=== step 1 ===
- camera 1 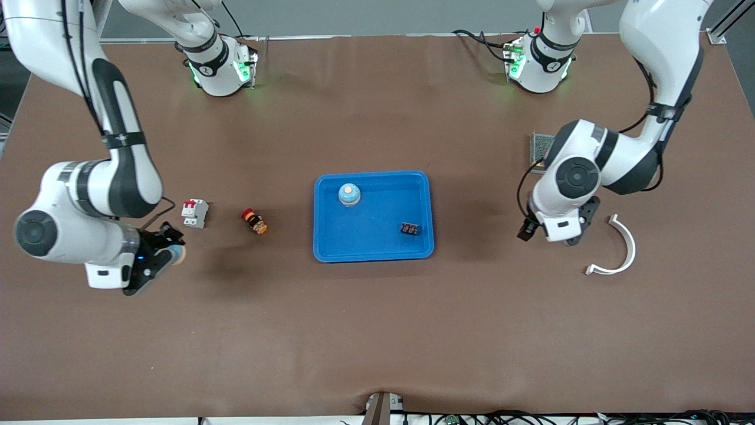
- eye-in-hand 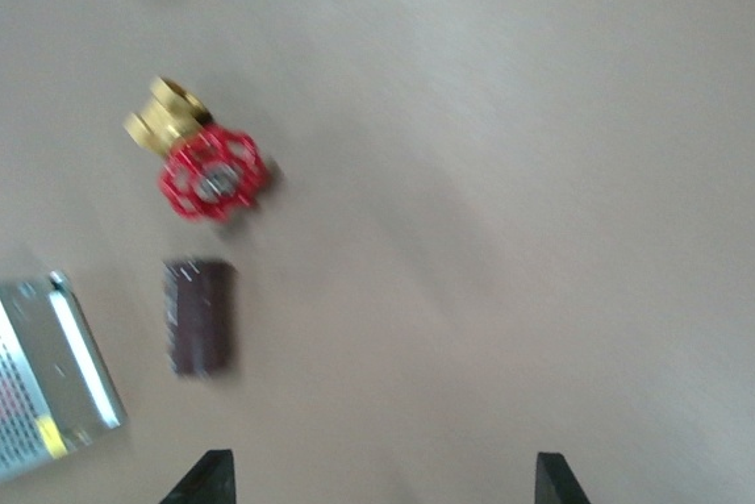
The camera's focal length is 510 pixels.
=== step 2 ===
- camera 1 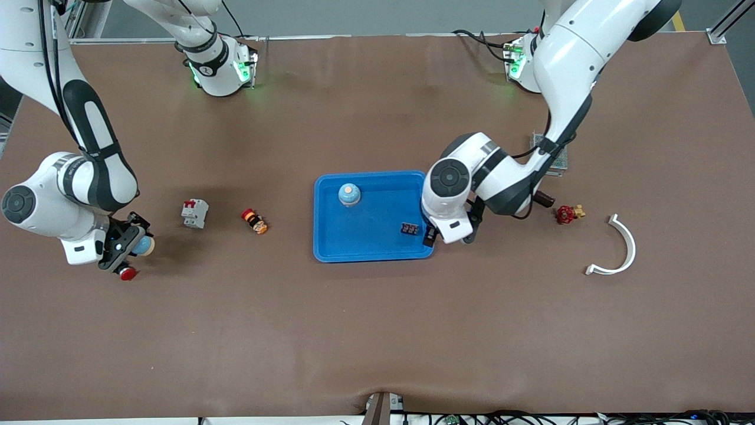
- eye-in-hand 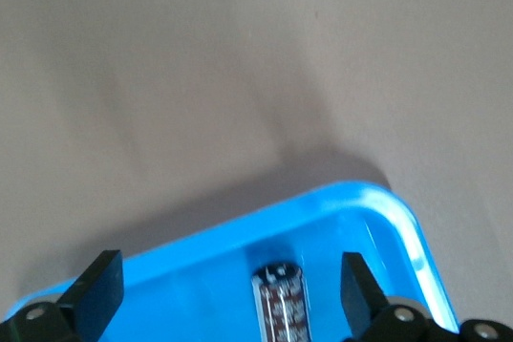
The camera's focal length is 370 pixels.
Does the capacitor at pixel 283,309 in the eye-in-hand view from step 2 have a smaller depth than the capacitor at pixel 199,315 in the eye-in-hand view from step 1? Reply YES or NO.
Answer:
YES.
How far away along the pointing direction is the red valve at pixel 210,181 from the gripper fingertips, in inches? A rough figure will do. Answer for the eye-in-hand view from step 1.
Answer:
About 3in.
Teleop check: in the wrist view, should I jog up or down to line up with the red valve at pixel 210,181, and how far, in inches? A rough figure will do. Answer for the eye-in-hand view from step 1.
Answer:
Up: 4in.
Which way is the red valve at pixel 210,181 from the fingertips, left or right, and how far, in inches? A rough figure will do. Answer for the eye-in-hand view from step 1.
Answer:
Left: 3in.
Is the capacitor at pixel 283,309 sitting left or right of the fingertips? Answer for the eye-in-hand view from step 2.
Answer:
Right.
